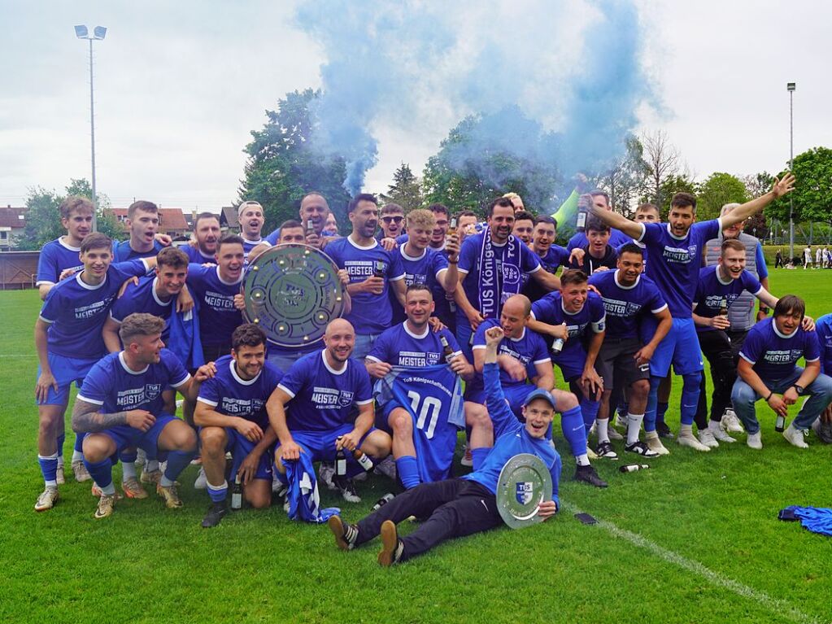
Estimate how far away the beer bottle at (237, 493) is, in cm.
496.5
